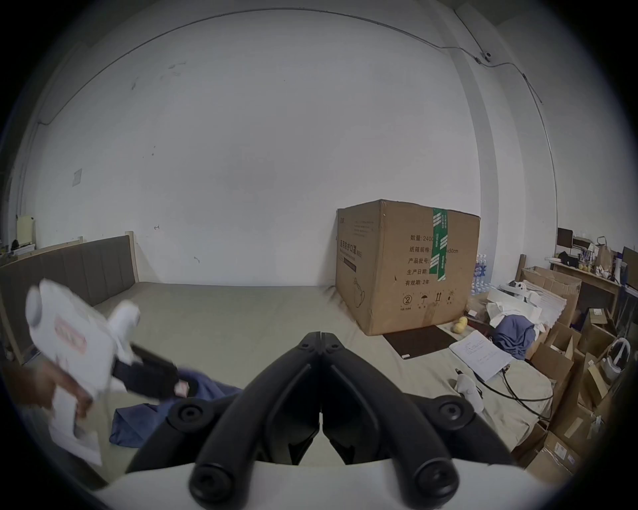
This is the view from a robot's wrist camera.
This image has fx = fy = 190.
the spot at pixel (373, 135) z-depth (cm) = 111.8
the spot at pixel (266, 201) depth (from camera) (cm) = 110.9
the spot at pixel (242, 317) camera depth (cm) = 74.7
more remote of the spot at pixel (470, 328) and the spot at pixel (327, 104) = spot at pixel (327, 104)
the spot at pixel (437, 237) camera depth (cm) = 62.5
